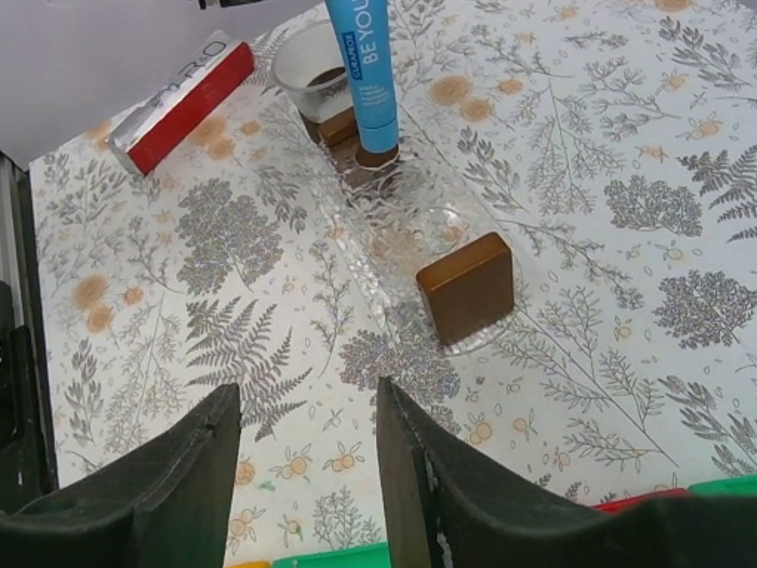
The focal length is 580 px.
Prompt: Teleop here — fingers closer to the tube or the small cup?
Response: the tube

